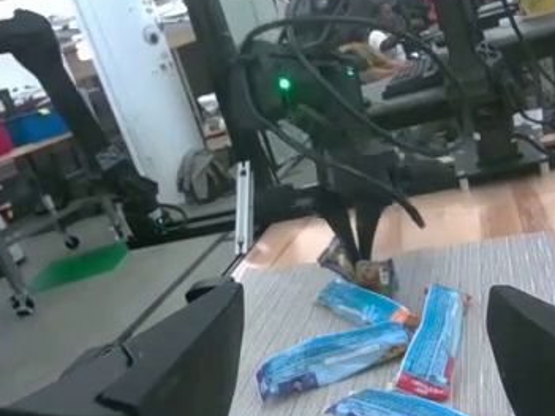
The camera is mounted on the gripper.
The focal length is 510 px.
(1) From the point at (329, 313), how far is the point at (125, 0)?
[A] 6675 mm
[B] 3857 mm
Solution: [B]
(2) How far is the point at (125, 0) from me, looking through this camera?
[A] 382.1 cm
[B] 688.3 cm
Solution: [A]
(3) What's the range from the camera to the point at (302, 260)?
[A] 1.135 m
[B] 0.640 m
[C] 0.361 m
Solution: [B]
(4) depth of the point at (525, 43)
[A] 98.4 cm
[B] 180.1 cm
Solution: [A]
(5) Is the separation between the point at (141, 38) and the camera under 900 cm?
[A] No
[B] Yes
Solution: [B]
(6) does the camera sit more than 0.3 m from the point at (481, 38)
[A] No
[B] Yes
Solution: [B]
